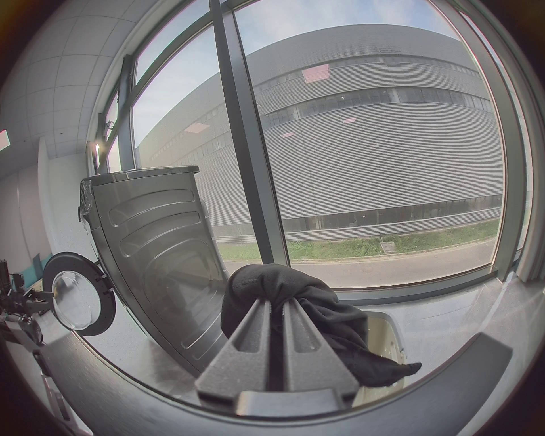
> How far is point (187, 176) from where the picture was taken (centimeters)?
Maybe 49.0cm.
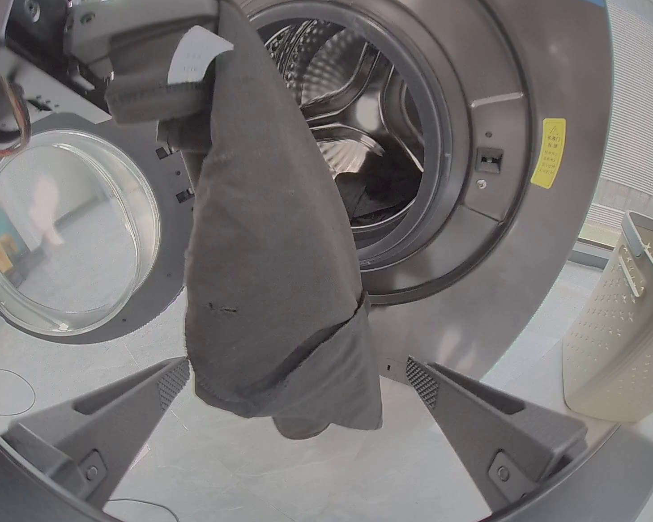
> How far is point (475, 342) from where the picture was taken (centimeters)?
Maybe 28.9cm.
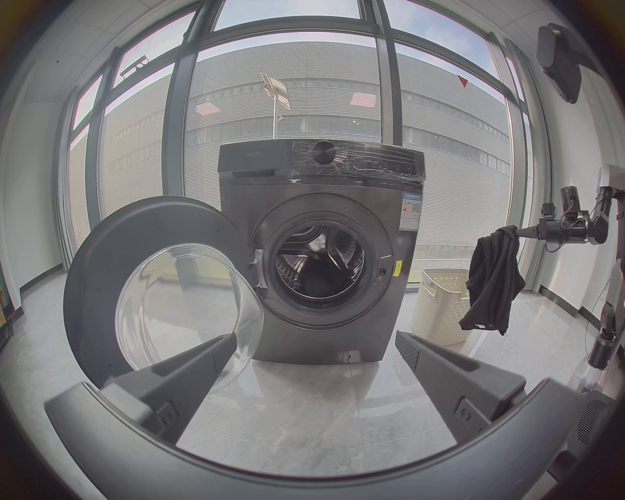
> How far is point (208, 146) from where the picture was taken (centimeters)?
Maybe 96.0cm.
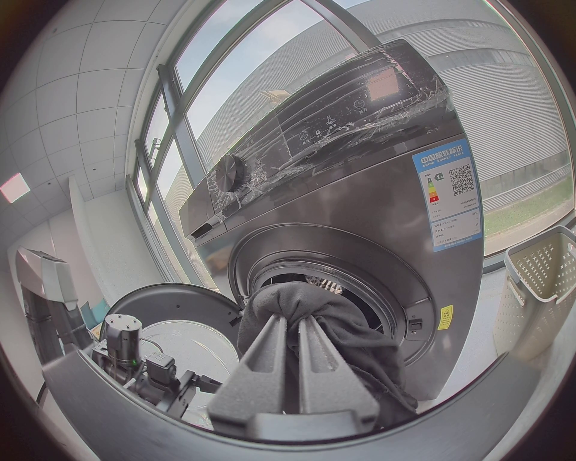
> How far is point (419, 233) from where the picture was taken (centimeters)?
Maybe 14.1cm.
